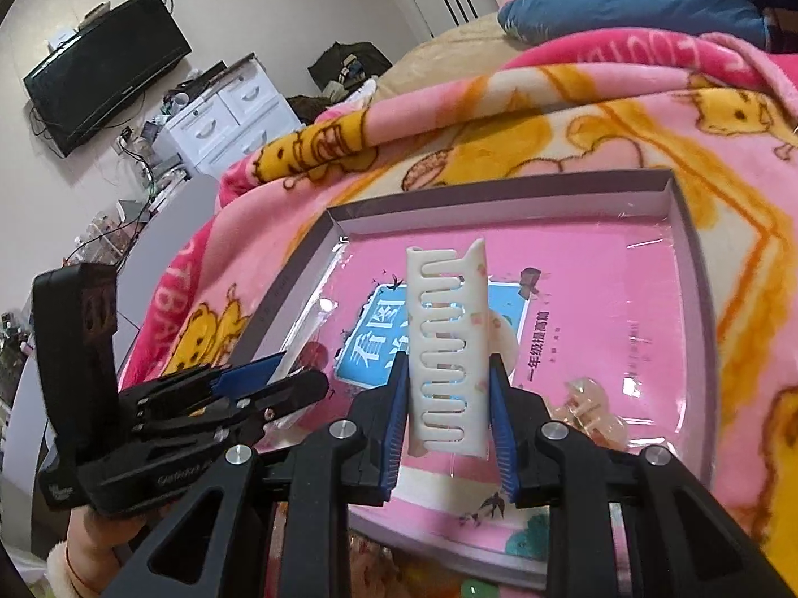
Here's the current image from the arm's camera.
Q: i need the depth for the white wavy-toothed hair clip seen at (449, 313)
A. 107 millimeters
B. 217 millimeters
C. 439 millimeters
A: A
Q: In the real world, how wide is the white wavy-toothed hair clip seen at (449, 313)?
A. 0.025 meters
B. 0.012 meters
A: A
